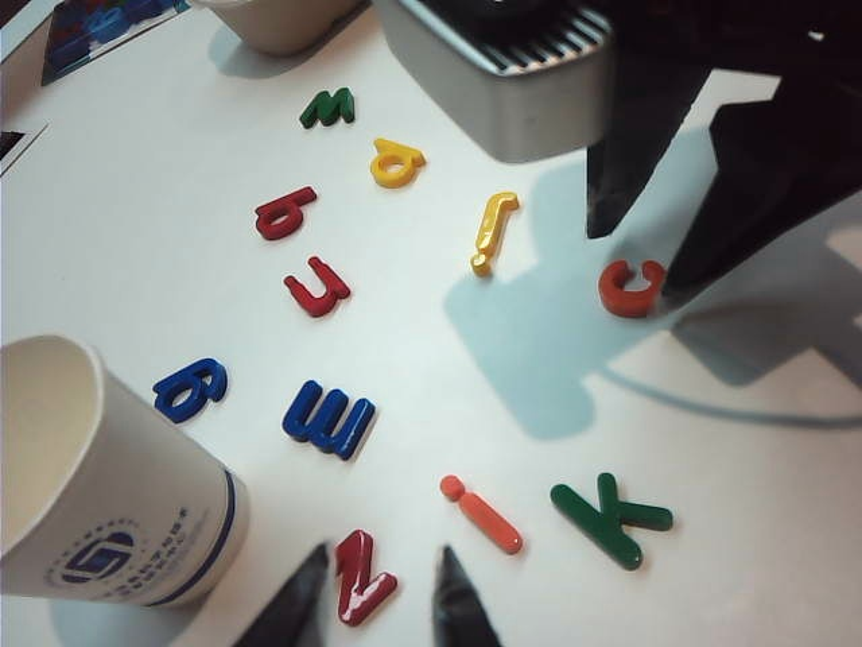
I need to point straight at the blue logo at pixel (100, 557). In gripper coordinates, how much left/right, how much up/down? Left by 8.3 centimeters, down by 5.5 centimeters
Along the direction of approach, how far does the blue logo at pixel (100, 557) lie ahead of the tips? 4.9 centimeters
